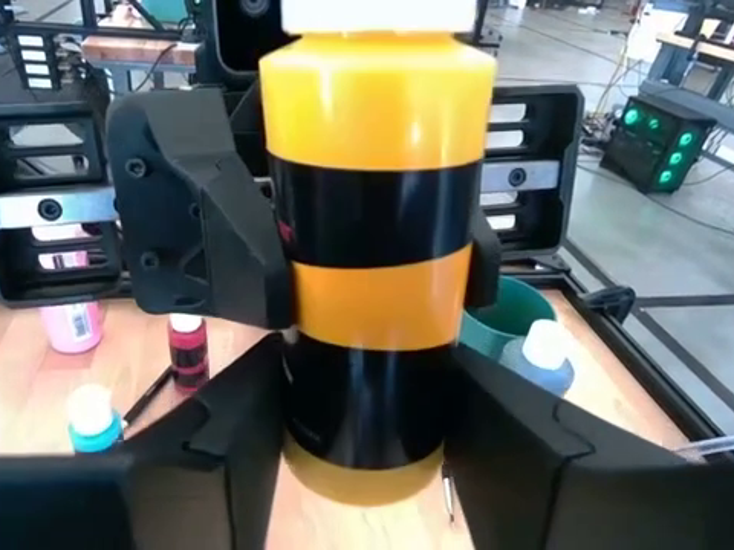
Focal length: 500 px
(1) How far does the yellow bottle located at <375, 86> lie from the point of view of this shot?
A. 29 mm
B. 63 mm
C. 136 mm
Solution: B. 63 mm
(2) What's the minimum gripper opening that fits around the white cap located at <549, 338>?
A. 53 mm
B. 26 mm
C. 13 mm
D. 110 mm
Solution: B. 26 mm
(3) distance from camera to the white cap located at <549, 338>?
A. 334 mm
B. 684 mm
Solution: A. 334 mm
